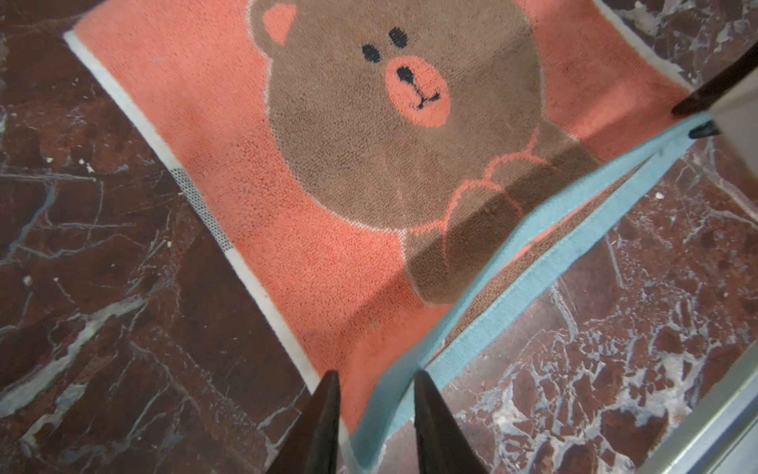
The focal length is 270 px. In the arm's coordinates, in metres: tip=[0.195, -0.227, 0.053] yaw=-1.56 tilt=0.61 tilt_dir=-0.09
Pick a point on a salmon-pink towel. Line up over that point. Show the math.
Salmon-pink towel: pixel (361, 134)
Going straight down, the gripper lands at: (369, 354)
Offset right in the picture: about -0.004 m
Offset up in the picture: about 0.110 m
Picture right, in the arm's axes = (cos(yaw), sin(yaw)) = (cos(-1.56), sin(-1.56)) = (0.011, -1.000)
Picture up, in the arm's axes = (-sin(yaw), cos(yaw)) = (1.000, 0.011)
Move = offset right * picture right + offset up * picture up = -0.004 * (0.011, -1.000) + 0.110 * (1.000, 0.011) = (0.110, 0.005) m
Goal = tip + move = (0.195, -0.227) + (0.110, 0.005) = (0.305, -0.222) m
Length of the move = sqrt(0.110^2 + 0.005^2) = 0.110 m
Lined up already (within 0.02 m)? 0.110 >= 0.02, so no
